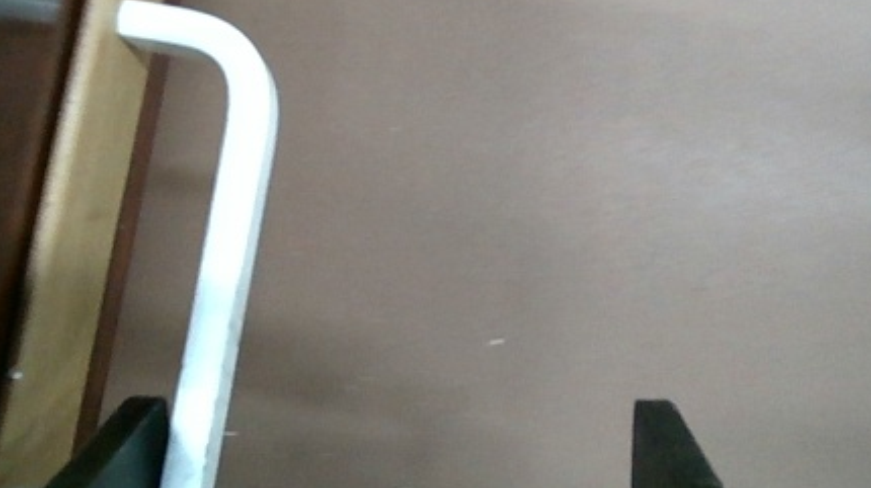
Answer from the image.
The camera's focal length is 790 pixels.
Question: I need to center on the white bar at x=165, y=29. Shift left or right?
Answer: Left

